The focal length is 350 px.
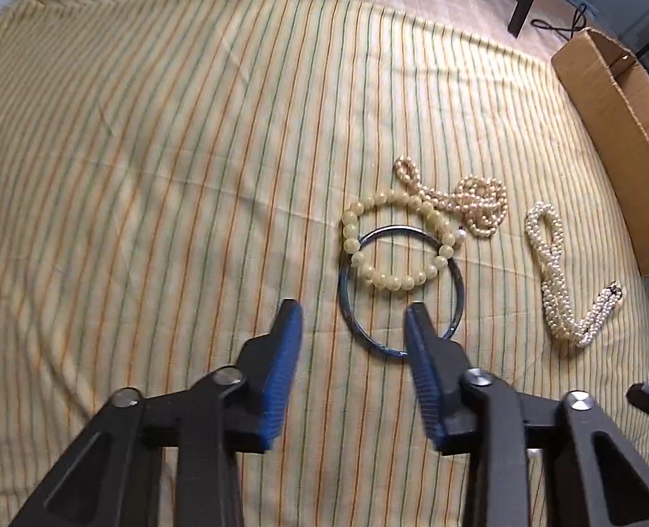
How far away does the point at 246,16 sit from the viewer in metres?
0.195

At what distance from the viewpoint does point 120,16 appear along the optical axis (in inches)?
6.75

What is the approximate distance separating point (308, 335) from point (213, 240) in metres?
0.063

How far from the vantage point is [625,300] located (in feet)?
0.712

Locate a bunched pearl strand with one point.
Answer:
[478,202]

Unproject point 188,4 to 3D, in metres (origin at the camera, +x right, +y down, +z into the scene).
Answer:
(-0.104, -0.182, 0.186)

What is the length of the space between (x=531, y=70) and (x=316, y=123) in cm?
23.7

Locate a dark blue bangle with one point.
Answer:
(455, 274)

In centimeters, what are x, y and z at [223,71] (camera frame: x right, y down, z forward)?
(-6.4, -11.4, 18.3)

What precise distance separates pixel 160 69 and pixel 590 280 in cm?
33.7

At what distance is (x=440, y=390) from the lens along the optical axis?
3.01 inches

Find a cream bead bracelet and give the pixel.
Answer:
(394, 281)

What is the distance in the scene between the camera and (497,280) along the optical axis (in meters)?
0.190

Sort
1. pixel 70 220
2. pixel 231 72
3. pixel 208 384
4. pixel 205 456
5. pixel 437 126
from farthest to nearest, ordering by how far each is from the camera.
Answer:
pixel 437 126 → pixel 231 72 → pixel 70 220 → pixel 208 384 → pixel 205 456

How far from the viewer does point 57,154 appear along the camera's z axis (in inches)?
5.79

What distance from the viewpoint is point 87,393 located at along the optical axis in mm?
130

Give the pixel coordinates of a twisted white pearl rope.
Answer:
(554,273)

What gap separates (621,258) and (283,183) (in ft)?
0.955

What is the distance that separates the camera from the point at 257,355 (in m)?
0.092

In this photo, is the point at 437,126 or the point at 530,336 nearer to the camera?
the point at 530,336
